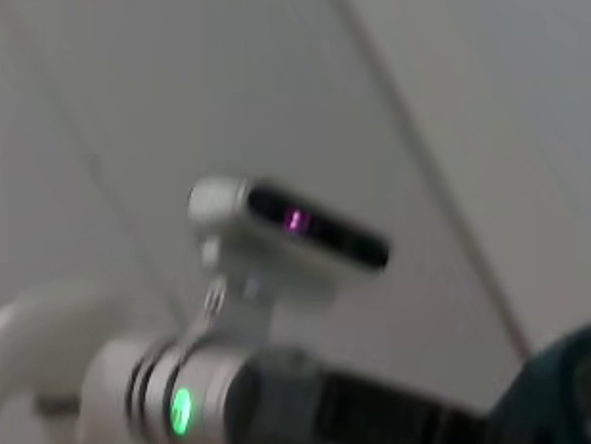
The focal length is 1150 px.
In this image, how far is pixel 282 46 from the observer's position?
1388 millimetres

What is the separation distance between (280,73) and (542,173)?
1.448 ft

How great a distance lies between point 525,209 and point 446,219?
0.27m

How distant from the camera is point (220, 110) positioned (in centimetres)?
139.0

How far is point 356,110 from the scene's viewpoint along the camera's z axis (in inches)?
55.26

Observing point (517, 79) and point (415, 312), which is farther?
point (415, 312)

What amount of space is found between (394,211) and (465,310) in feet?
0.52

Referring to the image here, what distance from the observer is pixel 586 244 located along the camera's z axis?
1.04 meters

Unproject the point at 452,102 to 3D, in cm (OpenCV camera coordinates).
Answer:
(16.2, -12.4, 118.6)

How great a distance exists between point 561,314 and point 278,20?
483 millimetres

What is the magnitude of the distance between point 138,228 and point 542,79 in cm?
61.9

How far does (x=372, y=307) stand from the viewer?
1.43 m

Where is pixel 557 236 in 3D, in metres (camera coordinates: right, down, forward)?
(0.254, 0.014, 1.108)

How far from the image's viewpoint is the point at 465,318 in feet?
4.74

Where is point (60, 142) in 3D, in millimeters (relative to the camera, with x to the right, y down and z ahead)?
(-271, -92, 1377)

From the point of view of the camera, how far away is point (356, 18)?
1.37 meters

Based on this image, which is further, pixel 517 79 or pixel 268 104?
pixel 268 104

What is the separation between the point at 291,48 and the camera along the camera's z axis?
139.0cm

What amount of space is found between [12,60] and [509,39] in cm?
65.0

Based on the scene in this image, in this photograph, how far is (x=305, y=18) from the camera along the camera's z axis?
54.63 inches
